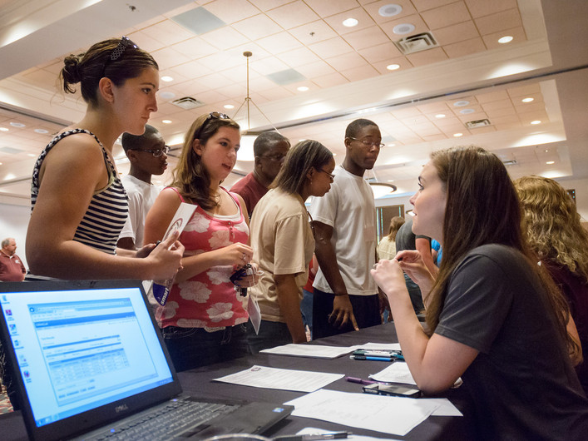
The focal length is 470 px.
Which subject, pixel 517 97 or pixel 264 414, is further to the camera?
pixel 517 97

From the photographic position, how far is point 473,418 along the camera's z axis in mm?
1002

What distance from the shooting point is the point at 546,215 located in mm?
1700

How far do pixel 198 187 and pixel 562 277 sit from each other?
48.9 inches

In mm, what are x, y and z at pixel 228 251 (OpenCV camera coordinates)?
(-193, 91, 1384)

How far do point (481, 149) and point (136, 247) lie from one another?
1651mm

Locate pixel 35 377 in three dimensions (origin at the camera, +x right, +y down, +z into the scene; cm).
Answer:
(-37, 23, 67)

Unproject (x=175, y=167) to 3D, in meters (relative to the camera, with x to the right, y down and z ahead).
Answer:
(-0.43, -0.19, 1.70)

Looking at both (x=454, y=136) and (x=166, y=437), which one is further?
(x=454, y=136)

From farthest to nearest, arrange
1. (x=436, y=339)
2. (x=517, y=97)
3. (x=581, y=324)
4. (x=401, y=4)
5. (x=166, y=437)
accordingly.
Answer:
(x=517, y=97), (x=401, y=4), (x=581, y=324), (x=436, y=339), (x=166, y=437)

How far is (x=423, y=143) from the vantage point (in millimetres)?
10126

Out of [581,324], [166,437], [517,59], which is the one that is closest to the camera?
[166,437]

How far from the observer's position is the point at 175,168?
1.66 m

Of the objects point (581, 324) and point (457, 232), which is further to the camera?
point (581, 324)

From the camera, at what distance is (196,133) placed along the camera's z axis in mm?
1669

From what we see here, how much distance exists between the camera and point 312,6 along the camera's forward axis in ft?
15.9

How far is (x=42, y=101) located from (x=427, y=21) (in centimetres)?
549

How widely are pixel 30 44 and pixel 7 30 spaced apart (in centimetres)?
31

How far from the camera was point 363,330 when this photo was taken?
196 centimetres

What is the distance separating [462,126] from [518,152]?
1793mm

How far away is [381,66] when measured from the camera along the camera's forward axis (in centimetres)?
648

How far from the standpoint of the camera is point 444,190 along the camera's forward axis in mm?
1226

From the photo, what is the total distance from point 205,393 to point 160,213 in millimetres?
670
